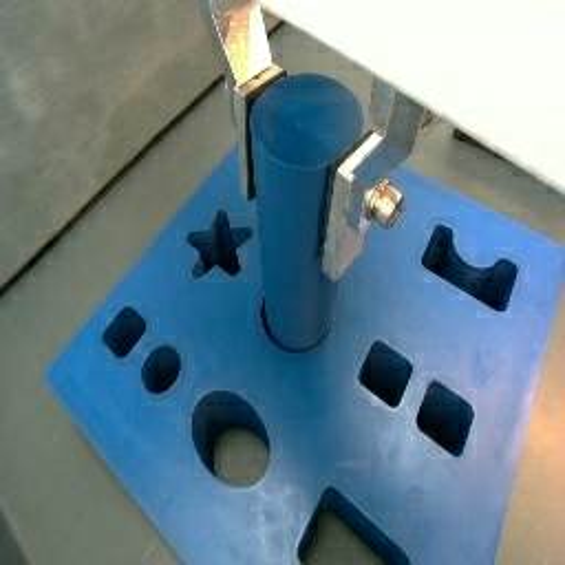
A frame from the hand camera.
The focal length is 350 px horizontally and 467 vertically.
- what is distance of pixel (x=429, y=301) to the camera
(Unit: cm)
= 20.0
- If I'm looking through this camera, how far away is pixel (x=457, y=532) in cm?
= 14.9
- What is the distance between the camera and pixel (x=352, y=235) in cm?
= 12.6
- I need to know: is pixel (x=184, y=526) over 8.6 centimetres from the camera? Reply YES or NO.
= YES.
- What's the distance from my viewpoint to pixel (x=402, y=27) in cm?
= 7.2
